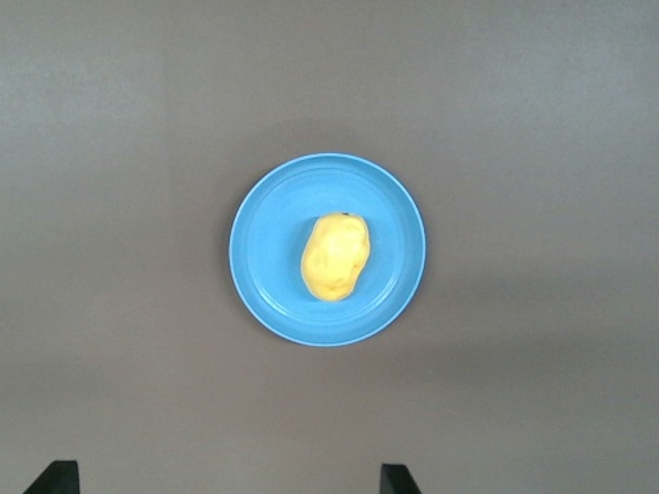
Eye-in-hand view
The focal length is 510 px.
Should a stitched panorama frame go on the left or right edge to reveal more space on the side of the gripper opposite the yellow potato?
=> left
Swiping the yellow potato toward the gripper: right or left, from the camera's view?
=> left
